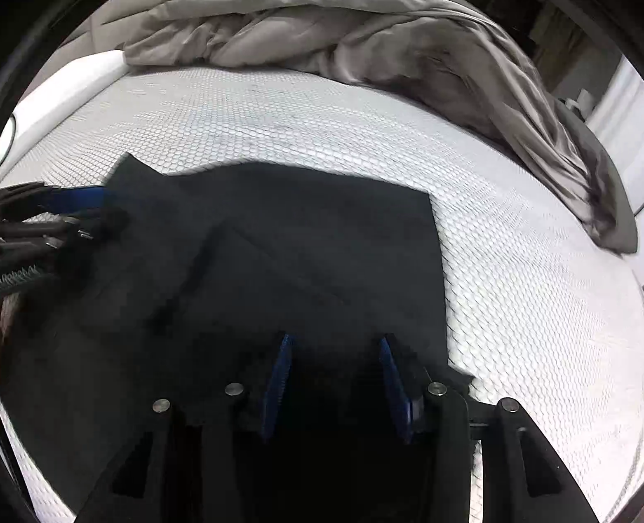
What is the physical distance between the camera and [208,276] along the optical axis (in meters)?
0.13

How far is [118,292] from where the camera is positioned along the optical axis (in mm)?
115

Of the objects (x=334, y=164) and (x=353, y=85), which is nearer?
(x=334, y=164)

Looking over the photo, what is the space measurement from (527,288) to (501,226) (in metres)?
0.08

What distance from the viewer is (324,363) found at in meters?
0.11

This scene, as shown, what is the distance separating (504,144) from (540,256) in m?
0.33

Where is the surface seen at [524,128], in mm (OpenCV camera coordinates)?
(378, -265, 315)

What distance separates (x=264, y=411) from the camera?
6.2cm

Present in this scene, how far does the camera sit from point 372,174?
0.747 feet

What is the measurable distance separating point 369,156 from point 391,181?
0.141ft

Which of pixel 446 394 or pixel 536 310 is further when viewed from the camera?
pixel 536 310

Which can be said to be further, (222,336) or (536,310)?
(536,310)

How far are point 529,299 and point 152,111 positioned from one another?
0.52 metres

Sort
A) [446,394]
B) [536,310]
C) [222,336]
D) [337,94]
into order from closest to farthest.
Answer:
[446,394] → [222,336] → [536,310] → [337,94]

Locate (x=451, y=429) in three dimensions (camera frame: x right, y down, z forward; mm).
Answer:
(35, 45, 51)

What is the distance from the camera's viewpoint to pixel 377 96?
0.38 metres

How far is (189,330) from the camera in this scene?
116 millimetres

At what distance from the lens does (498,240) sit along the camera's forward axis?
0.697 feet

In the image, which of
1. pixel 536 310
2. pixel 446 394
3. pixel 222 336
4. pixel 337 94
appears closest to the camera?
pixel 446 394

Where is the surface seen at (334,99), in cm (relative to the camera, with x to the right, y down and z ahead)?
(1.7, -25.3, 33.6)

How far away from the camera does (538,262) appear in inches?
8.32

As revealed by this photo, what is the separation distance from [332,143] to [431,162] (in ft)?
0.40

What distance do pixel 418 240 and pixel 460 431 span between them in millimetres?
152
